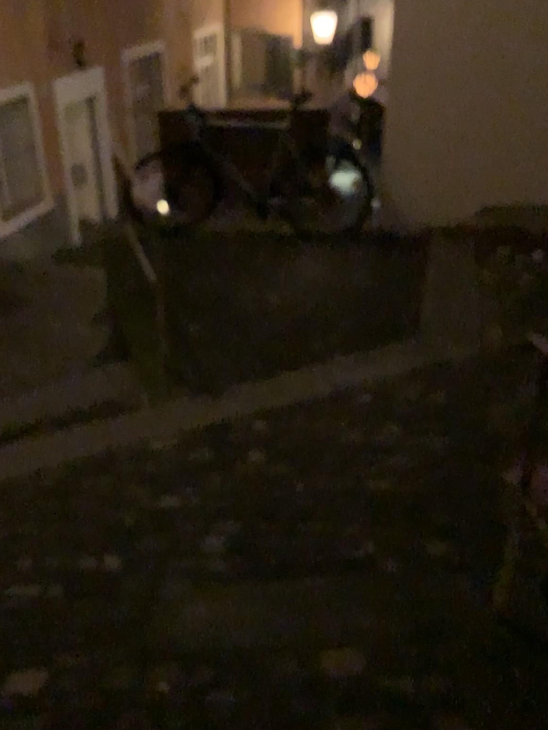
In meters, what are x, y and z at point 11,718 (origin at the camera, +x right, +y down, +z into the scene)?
(-0.59, 0.80, 1.75)

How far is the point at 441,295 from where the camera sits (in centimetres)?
448

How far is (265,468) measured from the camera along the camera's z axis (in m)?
2.96

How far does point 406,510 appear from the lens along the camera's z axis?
267 cm

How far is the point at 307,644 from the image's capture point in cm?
195

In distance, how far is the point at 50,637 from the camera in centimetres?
205

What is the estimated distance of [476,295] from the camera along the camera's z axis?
4.45 m

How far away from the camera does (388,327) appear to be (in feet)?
13.8

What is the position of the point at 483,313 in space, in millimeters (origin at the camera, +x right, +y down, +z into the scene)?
(1165, -288, 4220)

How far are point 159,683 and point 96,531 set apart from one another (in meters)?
0.82

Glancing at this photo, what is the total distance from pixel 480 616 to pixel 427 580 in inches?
8.6

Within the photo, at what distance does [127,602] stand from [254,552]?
43 centimetres

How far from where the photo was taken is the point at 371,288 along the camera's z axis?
4.82m

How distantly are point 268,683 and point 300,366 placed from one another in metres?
2.16

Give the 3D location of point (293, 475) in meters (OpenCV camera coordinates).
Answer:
(0.07, 0.42, 2.90)

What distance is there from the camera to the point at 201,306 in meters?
4.68

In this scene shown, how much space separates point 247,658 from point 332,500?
90cm
